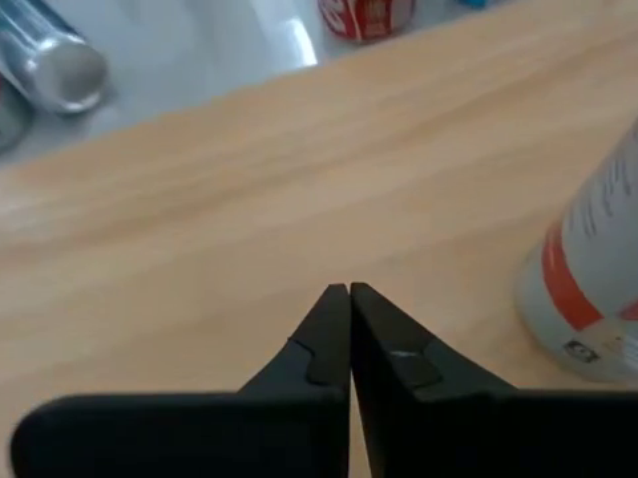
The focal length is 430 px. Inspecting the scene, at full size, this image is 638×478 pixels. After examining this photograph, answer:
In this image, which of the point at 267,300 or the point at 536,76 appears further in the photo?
the point at 536,76

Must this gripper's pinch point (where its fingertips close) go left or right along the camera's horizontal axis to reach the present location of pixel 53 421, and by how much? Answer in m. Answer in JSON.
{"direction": "left", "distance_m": 0.029}

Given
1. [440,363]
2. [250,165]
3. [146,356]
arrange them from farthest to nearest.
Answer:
[250,165], [146,356], [440,363]

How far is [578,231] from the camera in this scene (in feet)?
0.393

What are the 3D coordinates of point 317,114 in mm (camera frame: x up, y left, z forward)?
(61, 1, 211)

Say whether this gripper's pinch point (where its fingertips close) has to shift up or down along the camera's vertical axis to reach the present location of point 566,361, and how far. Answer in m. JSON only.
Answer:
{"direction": "down", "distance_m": 0.023}

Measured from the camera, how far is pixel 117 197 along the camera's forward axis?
0.204 metres

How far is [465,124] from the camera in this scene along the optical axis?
0.656 ft

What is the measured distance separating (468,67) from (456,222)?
8.7 centimetres

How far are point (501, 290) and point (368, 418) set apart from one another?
100 millimetres

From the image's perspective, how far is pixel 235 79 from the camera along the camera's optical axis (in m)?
0.290

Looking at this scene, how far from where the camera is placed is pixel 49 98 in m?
0.263

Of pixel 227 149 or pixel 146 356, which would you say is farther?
pixel 227 149

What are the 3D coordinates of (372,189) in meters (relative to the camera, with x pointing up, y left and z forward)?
(0.022, -0.024, 0.191)

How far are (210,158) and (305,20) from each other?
161 millimetres

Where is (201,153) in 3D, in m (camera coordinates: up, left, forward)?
(0.042, 0.058, 0.209)

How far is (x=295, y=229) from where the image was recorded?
18.7cm

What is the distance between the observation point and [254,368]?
16.5cm

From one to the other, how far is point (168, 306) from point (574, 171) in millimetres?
180

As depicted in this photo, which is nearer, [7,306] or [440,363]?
[440,363]

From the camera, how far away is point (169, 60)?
1.002ft

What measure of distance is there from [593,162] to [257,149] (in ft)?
0.486

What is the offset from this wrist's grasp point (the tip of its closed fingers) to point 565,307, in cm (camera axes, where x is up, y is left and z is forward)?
(-0.2, -6.7, 2.2)

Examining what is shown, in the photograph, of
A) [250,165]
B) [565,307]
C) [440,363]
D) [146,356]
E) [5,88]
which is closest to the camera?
[440,363]

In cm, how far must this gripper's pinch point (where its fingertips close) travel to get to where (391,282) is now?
6.6

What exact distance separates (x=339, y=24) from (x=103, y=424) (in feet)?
0.935

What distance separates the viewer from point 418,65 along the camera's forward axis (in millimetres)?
218
